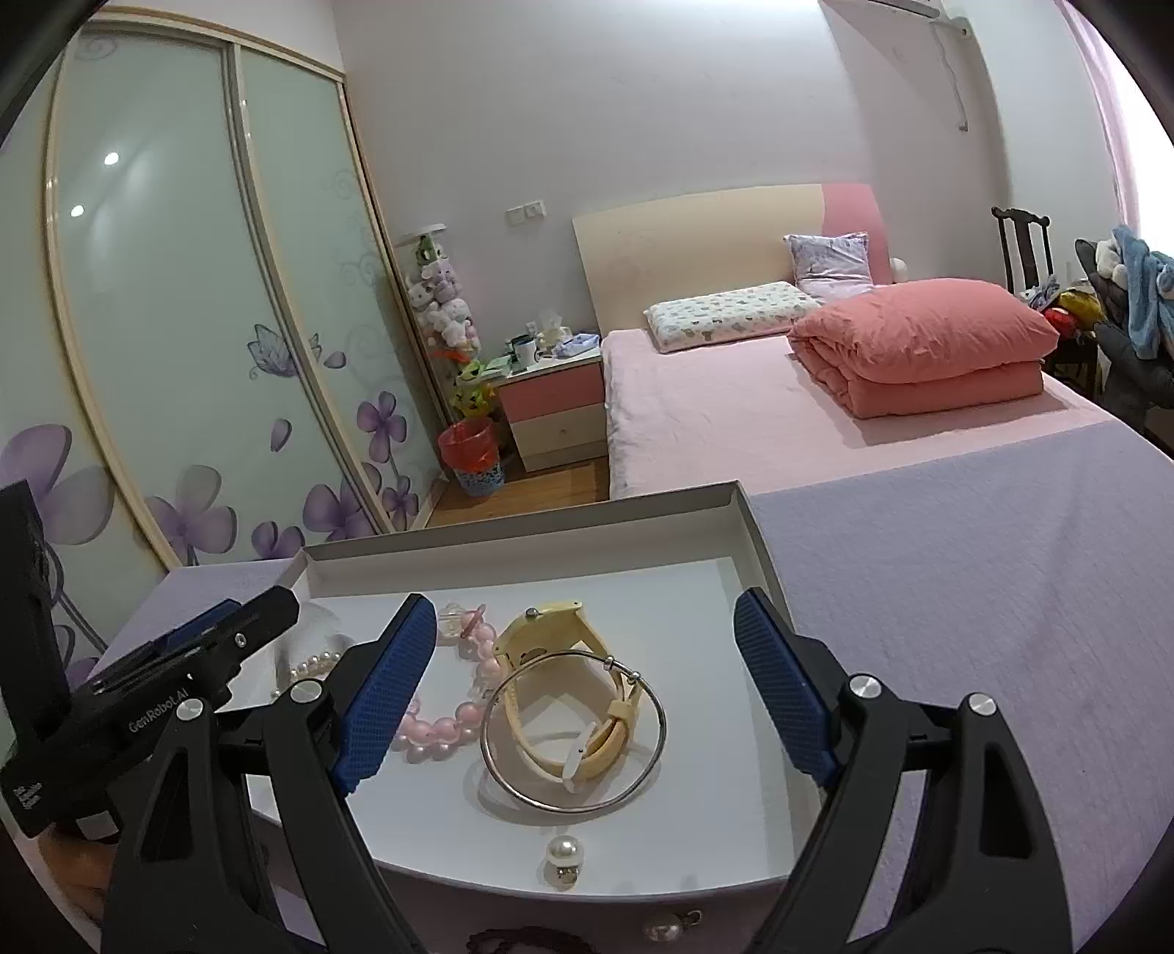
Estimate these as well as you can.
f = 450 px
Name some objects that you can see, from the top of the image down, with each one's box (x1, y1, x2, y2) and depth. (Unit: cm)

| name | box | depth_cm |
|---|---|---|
| pillow | [786, 232, 875, 304] | 162.1 |
| pillow | [790, 279, 1058, 384] | 75.6 |
| pillow | [644, 282, 820, 353] | 148.7 |
| pink nightstand | [498, 348, 607, 472] | 186.6 |
| red trash can | [438, 417, 504, 497] | 184.0 |
| white box | [232, 484, 820, 903] | 24.4 |
| yellow wristwatch | [494, 601, 641, 782] | 18.8 |
| pink bead bracelet | [391, 604, 502, 762] | 17.8 |
| white pearl bracelet | [271, 649, 343, 699] | 23.0 |
| pearl earring | [546, 834, 584, 886] | 11.7 |

